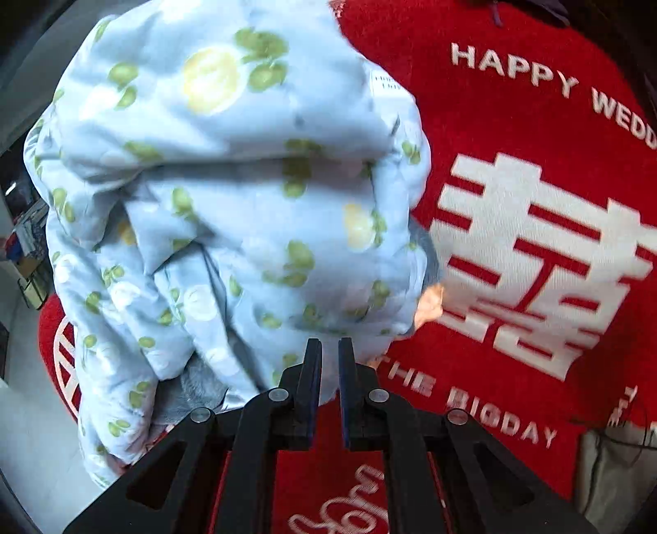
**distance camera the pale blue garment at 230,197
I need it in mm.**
roughly 153 mm

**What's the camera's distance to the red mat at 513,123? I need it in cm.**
roughly 23.0 cm

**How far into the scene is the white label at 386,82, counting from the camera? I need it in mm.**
roughly 227 mm

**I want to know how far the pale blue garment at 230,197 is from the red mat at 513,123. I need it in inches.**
roughly 14.5 in

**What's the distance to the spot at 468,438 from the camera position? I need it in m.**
roughly 0.056 m

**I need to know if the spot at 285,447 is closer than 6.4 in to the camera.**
yes

